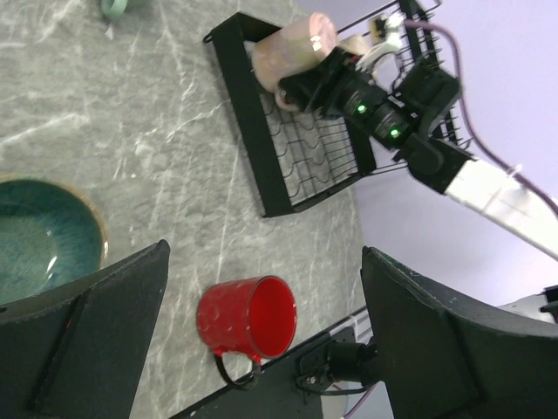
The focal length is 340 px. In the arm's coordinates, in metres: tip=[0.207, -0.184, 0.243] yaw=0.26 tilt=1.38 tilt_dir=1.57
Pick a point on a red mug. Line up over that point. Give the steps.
Red mug: pixel (247, 316)
Where the gripper would land: (44, 290)
Offset right in the picture ~ 0.157 m
Offset up in the picture ~ -0.013 m
Picture right, in the arm's axes = (cos(yaw), sin(yaw)) = (cos(0.26), sin(0.26)) = (0.966, 0.257)
Picture up, in the arm's axes = (-sin(yaw), cos(yaw)) = (-0.257, 0.966)
Move = offset right * picture right + offset up * picture up = 0.157 * (0.966, 0.257) + (-0.013) * (-0.257, 0.966) = (0.155, 0.028) m
Target = tip + move = (0.207, -0.184) + (0.155, 0.028) = (0.362, -0.156) m
Length of the move = sqrt(0.155**2 + 0.028**2) = 0.158 m
Lined up to begin with (within 0.02 m)? 0.158 >= 0.02, so no
